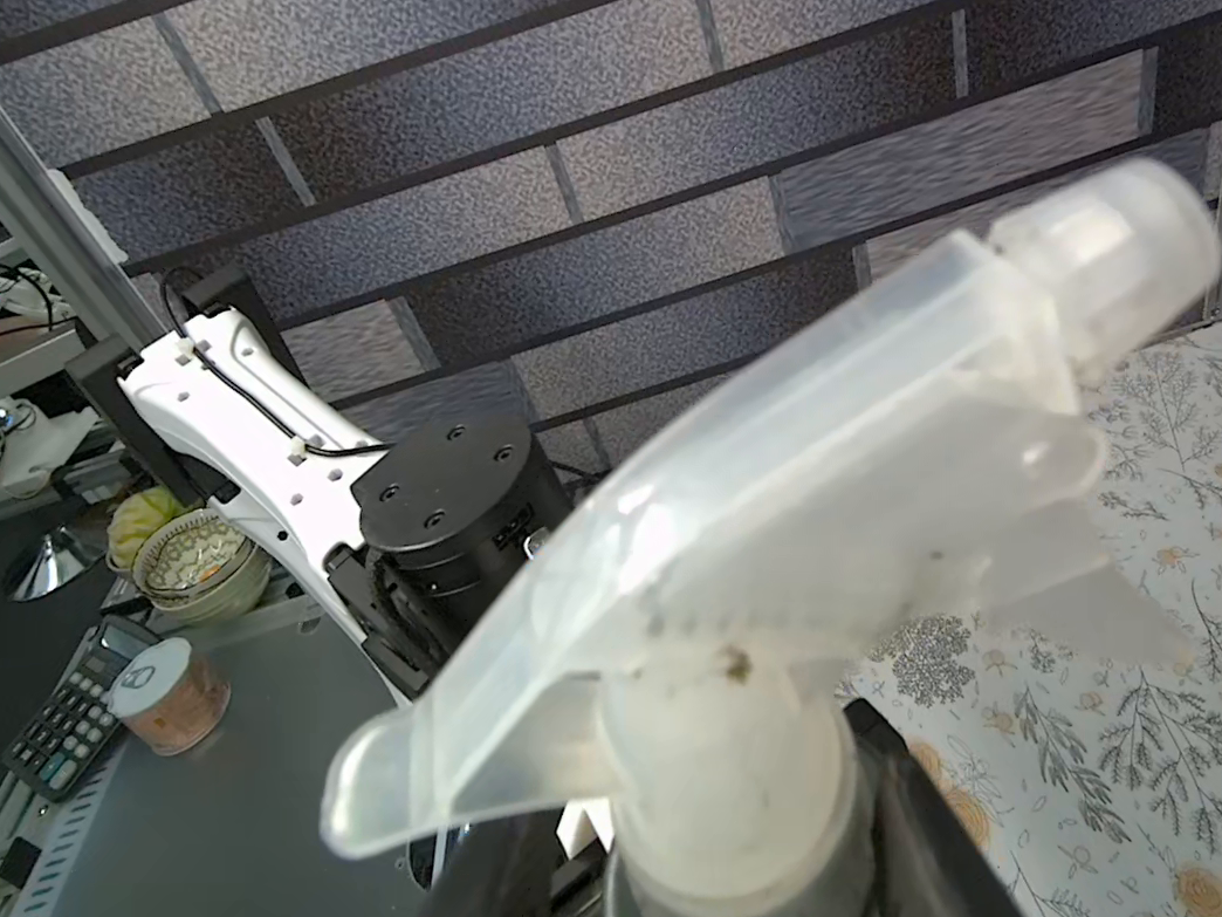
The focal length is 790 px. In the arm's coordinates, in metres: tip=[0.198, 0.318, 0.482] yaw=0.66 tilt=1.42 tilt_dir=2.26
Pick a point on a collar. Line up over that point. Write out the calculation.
Collar: pixel (725, 789)
Where the gripper would land: (710, 804)
Offset right in the image ≈ 0.006 m
Offset up in the image ≈ -0.009 m
Image right, in the arm's axes = (cos(yaw), sin(yaw)) = (cos(0.66), sin(0.66)) = (0.790, 0.613)
Image up, in the arm's axes = (-sin(yaw), cos(yaw)) = (-0.613, 0.790)
Move = offset right * image right + offset up * image up = 0.006 * (0.790, 0.613) + (-0.009) * (-0.613, 0.790) = (0.010, -0.003) m
Target = tip + move = (0.198, 0.318) + (0.010, -0.003) = (0.208, 0.315) m
Distance to move = sqrt(0.010^2 + (-0.003)^2) = 0.010 m
Lined up already (within 0.02 m)? 0.010 < 0.02, so yes
